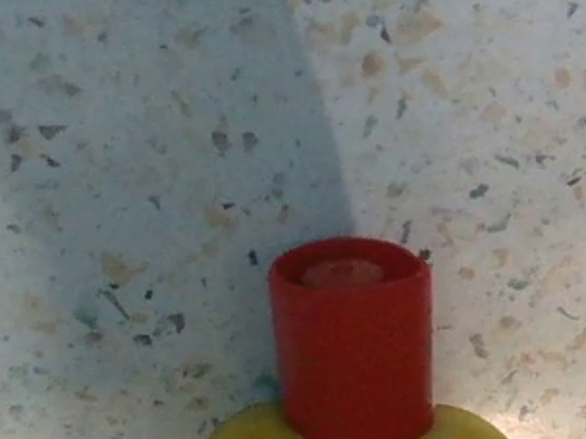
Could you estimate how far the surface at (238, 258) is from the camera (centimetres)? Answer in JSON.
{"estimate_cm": 9.0}

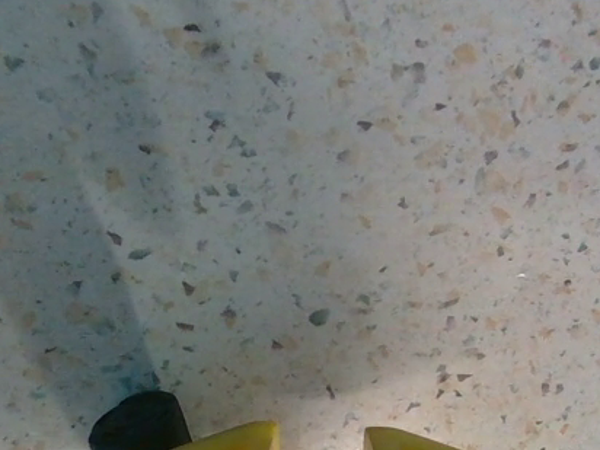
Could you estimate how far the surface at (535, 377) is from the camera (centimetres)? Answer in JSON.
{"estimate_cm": 10.9}

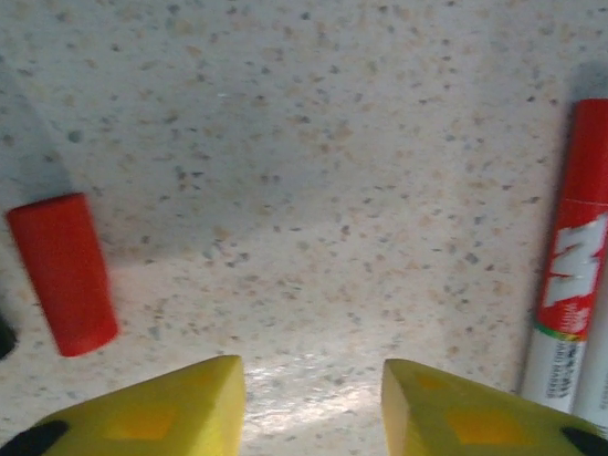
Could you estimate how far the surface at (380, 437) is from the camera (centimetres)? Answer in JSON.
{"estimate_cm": 14.8}

